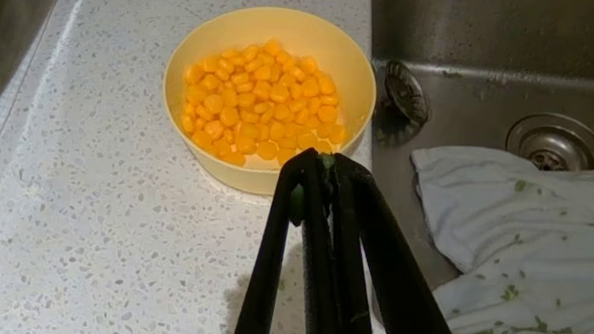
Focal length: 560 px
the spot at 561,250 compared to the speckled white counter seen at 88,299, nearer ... speckled white counter seen at 88,299
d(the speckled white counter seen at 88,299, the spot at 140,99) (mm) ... 145
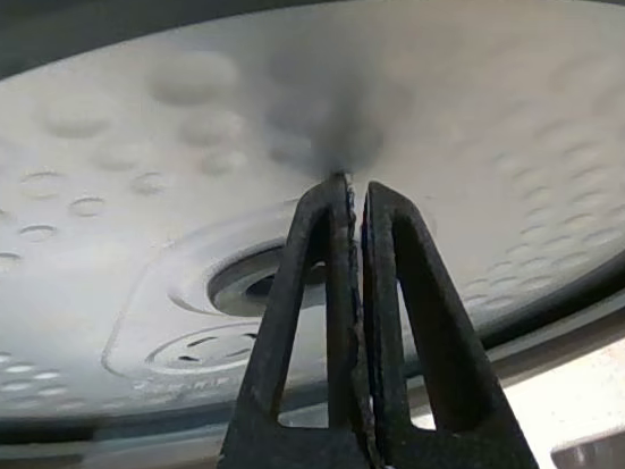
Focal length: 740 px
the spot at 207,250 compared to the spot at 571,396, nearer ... spot at 207,250
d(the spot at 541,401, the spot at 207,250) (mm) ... 551
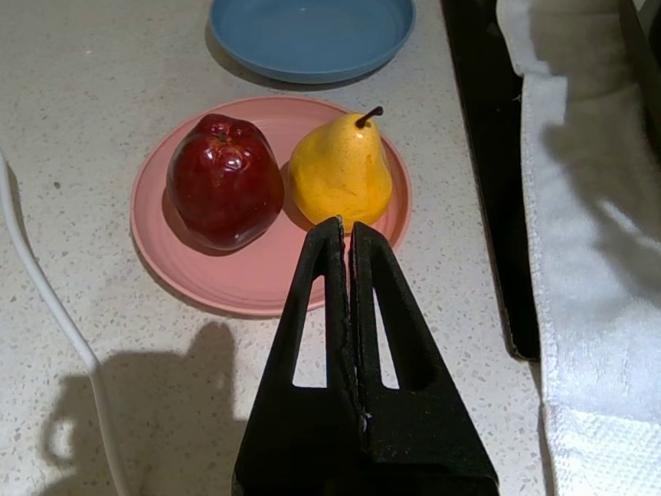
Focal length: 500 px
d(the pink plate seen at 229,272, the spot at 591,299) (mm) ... 225
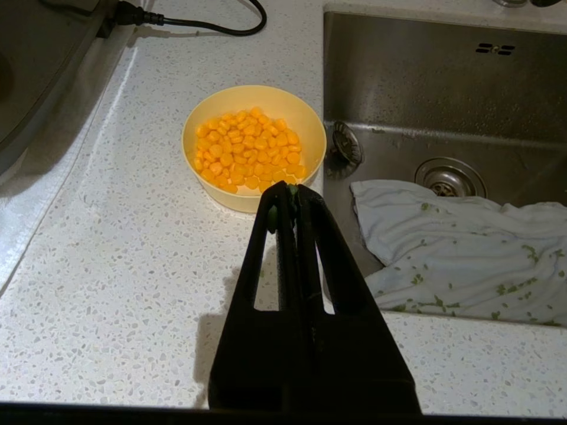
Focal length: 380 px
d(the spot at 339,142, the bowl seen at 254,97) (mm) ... 326
